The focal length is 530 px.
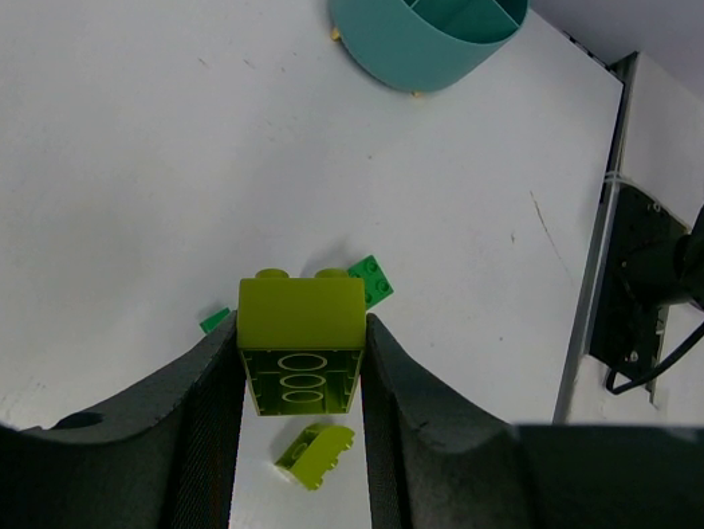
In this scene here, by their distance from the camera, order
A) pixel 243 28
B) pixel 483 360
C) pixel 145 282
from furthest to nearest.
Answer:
pixel 483 360 → pixel 243 28 → pixel 145 282

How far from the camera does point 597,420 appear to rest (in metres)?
0.48

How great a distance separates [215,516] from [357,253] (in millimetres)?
321

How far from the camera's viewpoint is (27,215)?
316 mm

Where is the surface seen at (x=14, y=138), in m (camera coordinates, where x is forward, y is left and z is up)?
(0.321, 0.216, 0.080)

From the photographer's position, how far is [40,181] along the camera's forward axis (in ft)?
1.06

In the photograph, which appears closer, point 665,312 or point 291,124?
point 291,124

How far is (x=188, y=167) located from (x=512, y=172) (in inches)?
12.06

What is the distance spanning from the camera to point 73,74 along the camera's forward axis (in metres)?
0.35

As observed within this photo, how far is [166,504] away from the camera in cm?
7.1

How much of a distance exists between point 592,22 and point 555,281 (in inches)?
13.08

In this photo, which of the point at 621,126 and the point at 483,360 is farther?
the point at 621,126

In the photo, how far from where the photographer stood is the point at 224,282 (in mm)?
363

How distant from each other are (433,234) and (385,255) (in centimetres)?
5.4

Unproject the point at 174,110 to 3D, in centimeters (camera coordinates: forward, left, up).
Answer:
(37.4, 12.9, 11.2)

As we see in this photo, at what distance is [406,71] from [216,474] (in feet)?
1.26

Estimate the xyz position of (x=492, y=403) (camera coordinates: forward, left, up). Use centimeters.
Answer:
(44.1, -11.6, -11.5)

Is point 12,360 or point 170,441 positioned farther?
point 12,360

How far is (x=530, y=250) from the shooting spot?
19.64 inches

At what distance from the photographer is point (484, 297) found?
462 millimetres

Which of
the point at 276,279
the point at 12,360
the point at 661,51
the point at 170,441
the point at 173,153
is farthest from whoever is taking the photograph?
the point at 661,51

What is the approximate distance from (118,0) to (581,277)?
18.47 inches

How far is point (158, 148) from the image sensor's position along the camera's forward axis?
14.25 inches
